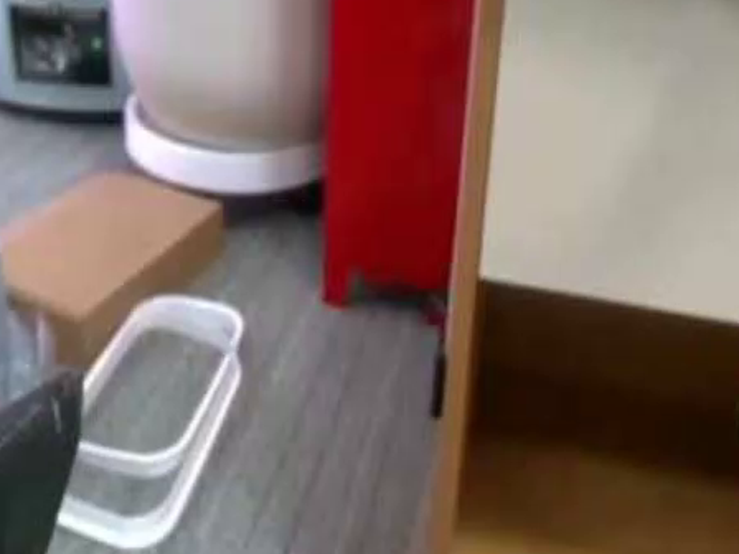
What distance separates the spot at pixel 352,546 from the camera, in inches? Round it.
29 in.
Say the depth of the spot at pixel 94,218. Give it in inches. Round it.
42 in.
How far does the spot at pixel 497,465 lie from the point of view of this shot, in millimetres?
708 mm.
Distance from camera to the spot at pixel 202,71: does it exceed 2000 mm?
No.
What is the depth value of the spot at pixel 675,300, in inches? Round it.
18 in.
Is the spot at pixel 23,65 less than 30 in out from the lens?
No.
